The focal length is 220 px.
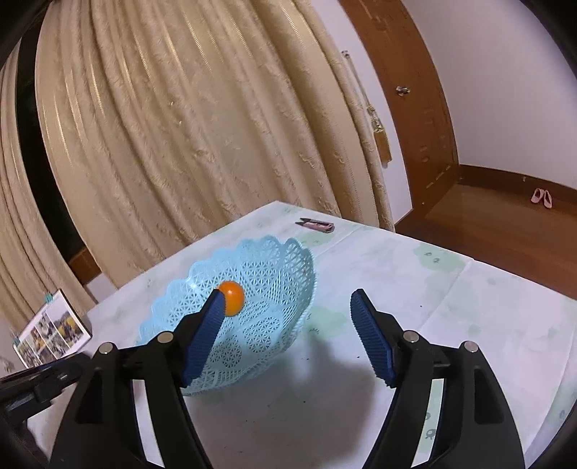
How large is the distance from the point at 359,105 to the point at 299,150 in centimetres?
32.6

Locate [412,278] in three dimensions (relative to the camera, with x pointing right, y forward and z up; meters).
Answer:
(0.126, 0.194, -0.041)

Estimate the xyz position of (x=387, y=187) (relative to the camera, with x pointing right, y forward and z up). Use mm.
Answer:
(586, 1176, 287)

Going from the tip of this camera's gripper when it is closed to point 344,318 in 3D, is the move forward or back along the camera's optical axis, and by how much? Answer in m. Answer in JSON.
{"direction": "forward", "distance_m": 0.062}

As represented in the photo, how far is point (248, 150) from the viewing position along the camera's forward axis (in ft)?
2.478

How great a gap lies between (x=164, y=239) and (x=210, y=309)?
0.737 metres

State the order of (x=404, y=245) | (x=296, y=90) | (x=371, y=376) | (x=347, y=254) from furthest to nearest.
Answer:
(x=296, y=90) → (x=347, y=254) → (x=404, y=245) → (x=371, y=376)

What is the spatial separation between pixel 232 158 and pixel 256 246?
1.873 feet

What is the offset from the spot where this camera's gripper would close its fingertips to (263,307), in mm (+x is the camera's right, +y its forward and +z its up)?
(-27, 117, -45)

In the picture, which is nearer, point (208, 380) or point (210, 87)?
point (208, 380)

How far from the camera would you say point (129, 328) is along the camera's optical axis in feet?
1.015

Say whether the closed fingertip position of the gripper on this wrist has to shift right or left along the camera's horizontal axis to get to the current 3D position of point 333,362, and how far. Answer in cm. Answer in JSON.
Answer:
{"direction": "right", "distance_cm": 3.7}

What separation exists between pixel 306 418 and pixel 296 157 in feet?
2.636

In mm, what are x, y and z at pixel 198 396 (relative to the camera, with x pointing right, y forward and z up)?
(-86, 162, -155)

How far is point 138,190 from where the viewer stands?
0.625 metres

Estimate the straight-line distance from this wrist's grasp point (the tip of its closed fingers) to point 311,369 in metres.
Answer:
0.079

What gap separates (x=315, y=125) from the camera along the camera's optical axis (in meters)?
0.784

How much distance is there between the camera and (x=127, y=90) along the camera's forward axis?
0.432 metres

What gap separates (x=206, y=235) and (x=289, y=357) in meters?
0.648

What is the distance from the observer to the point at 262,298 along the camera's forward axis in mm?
259

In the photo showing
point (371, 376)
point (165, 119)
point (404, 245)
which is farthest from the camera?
point (165, 119)

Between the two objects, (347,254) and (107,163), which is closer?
(347,254)

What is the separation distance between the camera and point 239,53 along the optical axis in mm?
576

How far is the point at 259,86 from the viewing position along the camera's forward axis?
2.157 ft

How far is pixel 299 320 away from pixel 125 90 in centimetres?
75.9

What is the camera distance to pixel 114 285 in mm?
580

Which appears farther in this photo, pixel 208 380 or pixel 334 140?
pixel 334 140
